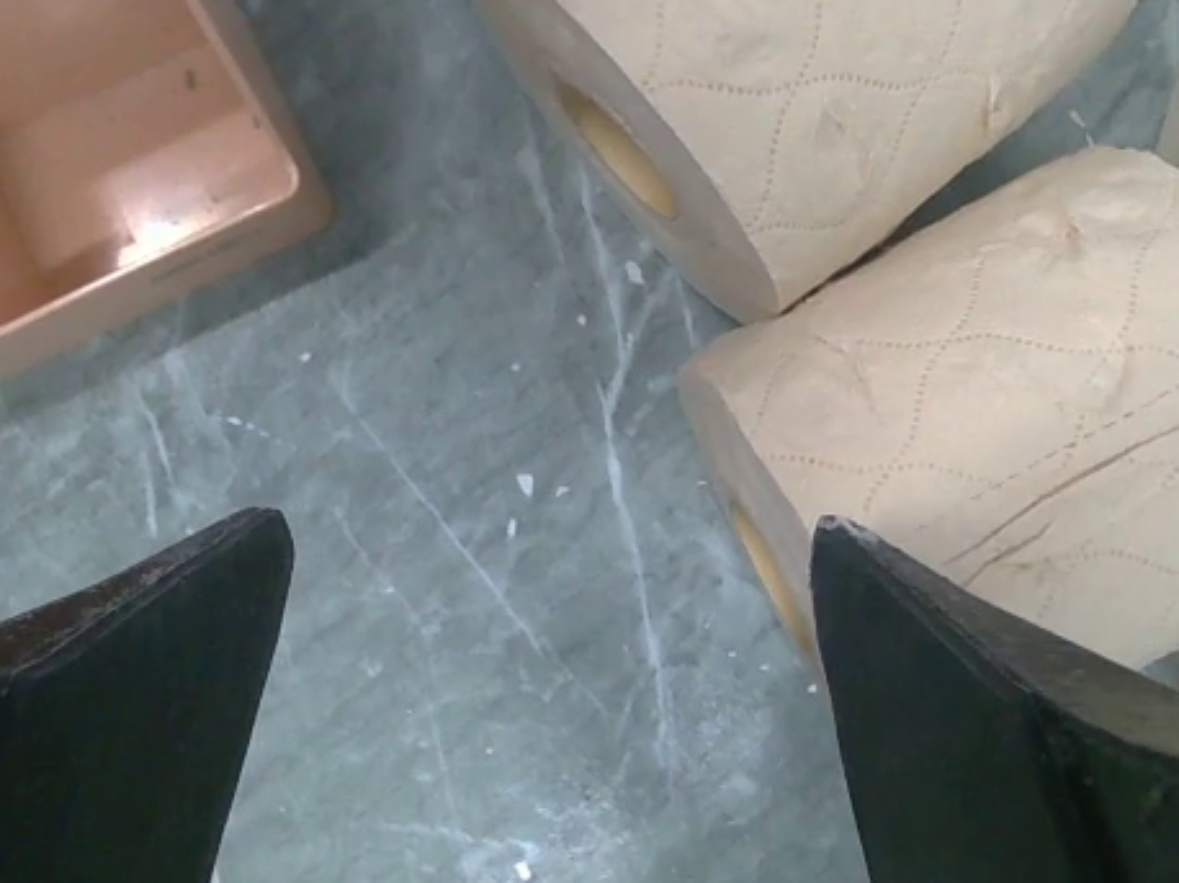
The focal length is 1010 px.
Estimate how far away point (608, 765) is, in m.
0.29
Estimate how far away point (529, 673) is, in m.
0.29
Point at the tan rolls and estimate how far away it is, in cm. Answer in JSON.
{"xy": [1079, 413], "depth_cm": 18.6}
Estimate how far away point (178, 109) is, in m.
0.28
